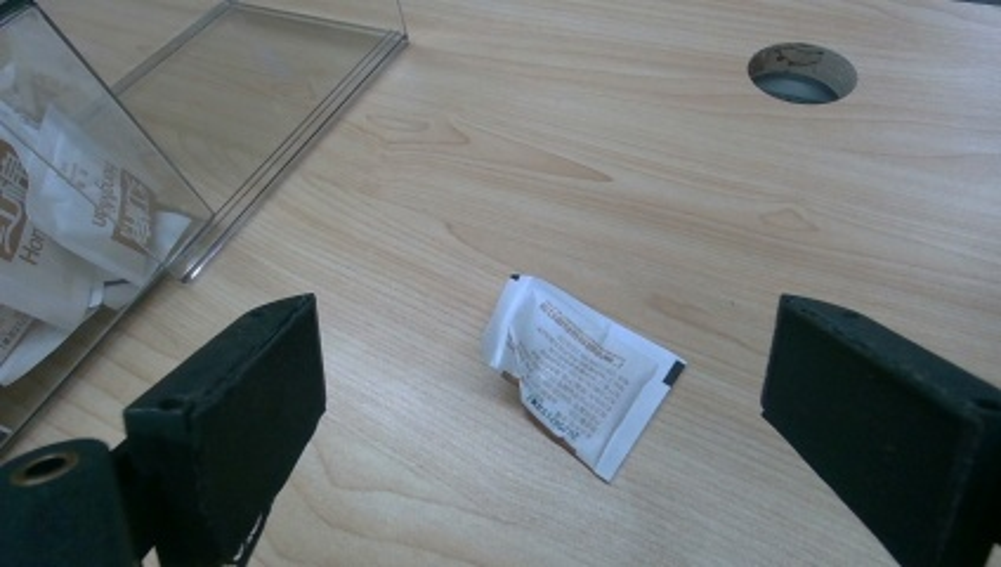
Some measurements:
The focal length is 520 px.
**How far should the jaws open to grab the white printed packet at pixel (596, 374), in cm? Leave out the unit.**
6.1

